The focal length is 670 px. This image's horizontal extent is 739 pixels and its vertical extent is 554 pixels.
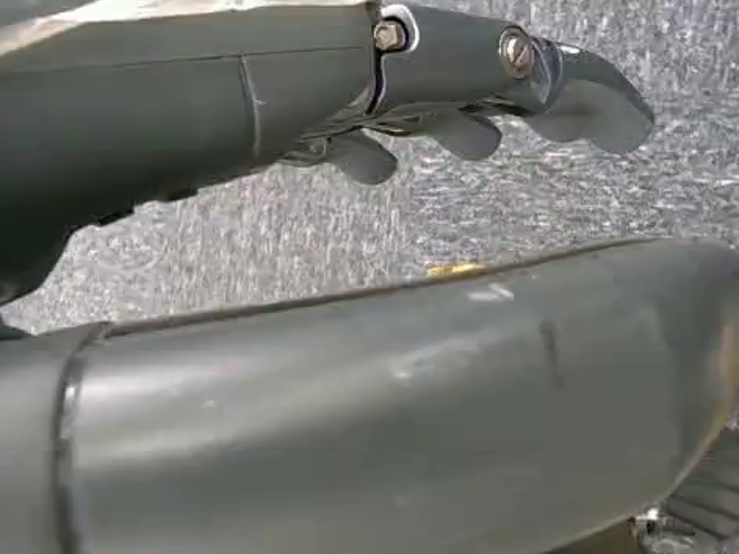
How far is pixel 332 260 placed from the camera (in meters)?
0.854

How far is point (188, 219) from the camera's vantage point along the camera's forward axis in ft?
3.395

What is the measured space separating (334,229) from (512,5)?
0.334 metres

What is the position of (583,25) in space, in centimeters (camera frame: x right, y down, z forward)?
(21.7, -25.5, 66.6)

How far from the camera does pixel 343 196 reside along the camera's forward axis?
2.772 feet

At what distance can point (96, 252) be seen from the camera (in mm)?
1185

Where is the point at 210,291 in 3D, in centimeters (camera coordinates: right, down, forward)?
(-22.3, 2.2, 100.2)

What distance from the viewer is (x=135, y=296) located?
1.112 metres

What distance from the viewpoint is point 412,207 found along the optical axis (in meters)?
0.779

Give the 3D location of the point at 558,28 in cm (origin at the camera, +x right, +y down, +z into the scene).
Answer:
(19.6, -25.7, 68.2)

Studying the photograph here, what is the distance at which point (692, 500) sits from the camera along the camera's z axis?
1.811ft

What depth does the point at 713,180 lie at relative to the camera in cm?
57.2

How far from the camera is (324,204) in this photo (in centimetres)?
86.5
